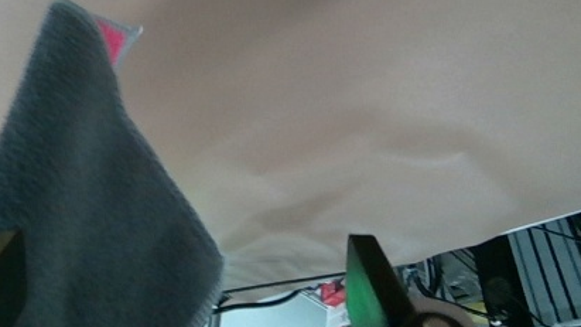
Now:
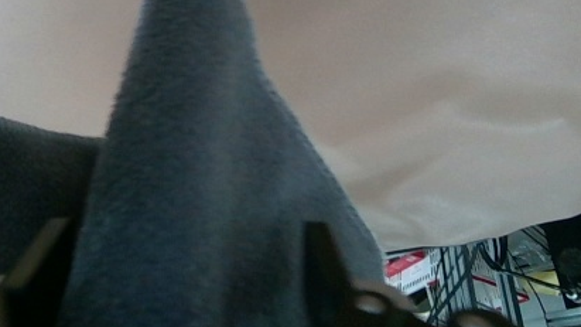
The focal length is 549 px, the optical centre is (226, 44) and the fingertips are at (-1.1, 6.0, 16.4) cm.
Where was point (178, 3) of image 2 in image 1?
[50, 64]
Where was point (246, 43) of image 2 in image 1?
[109, 93]
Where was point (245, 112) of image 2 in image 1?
[105, 147]
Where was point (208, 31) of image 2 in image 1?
[72, 87]
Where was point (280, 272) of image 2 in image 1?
[125, 269]
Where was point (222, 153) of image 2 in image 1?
[77, 179]
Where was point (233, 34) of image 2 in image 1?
[96, 88]
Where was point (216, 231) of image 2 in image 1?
[62, 237]
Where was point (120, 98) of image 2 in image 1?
[1, 136]
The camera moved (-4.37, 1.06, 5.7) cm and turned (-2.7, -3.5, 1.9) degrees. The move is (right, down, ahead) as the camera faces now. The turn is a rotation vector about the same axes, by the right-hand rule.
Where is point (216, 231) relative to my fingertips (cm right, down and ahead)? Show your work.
Same point in image 1: (62, 237)
Lens distortion: small
With the camera's turn undone = (62, 237) rotated by (2.7, 3.5, -1.9) degrees = (106, 210)
Shift in x = 106 − 216 = -110 px
Pixels from centre = 106 − 226 = -120 px
Depth = (focal length × move right − pixels from centre × move ahead) ÷ shift = (549 × (-4.37) − (-120) × 5.7) ÷ (-110) = (-2399.13 − (-684)) ÷ (-110) = -1715.13 ÷ (-110) = 15.6 cm
Right of the camera = (x − centre x) × depth ÷ focal length = (216 − 226) × 15.6 ÷ 549 = -0.3 cm
Down from the camera = (y − centre y) × depth ÷ focal length = (231 − 44) × 15.6 ÷ 549 = 5.3 cm
Offset = (right, down, depth) − fingertips = (-0.3, 5.3, 15.6) − (-1.1, 6.0, 16.4) = (0.8, -0.7, -0.8) cm
Between the fingers? yes
